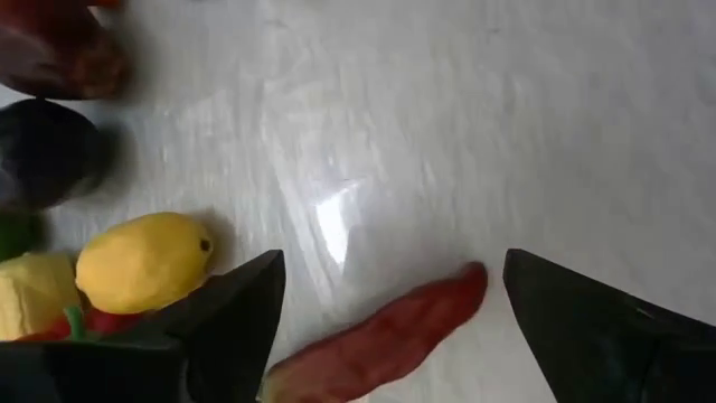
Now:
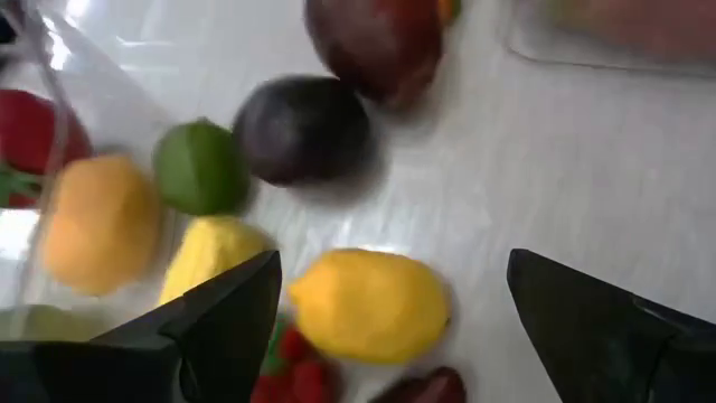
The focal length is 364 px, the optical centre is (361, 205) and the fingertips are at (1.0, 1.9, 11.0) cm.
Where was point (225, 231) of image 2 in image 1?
[12, 268]
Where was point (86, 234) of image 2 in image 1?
out of view
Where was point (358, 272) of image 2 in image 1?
[108, 245]
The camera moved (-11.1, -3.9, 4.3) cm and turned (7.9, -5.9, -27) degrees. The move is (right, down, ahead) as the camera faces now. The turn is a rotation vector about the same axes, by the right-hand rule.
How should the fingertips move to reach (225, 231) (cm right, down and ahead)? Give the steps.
Match in image 1: (12, 268)
Lens distortion: small
Without the rotation = (12, 268) rotated by (-7.9, 5.9, 27) degrees = (74, 166)
Parallax in x = 74 − 225 = -151 px
Pixels from centre = 74 − 361 = -287 px
Depth = (focal length × move right − pixels from centre × move ahead) ÷ parallax = (364 × (-11.1) − (-287) × 4.3) ÷ (-151) = (-4040.4 − (-1234.1)) ÷ (-151) = -2806.3 ÷ (-151) = 18.6 cm
Right of the camera = (x − centre x) × depth ÷ focal length = (225 − 361) × 18.6 ÷ 364 = -6.9 cm
Down from the camera = (y − centre y) × depth ÷ focal length = (231 − 205) × 18.6 ÷ 364 = 1.3 cm
From the fingertips = (right, down, depth) − fingertips = (-6.9, 1.3, 18.6) − (1.0, 1.9, 11.0) = (-7.9, -0.6, 7.6) cm
Between the fingers? no
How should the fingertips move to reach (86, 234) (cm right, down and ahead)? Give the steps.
Match in image 1: out of view, so can't triangulate
Depth ≈ 18.1 cm
Right of the camera ≈ -13.9 cm
Down from the camera ≈ 1.5 cm
From the fingertips = (right, down, depth) − fingertips = (-13.9, 1.5, 18.1) − (1.0, 1.9, 11.0) = (-14.9, -0.4, 7.1) cm
Between the fingers? no
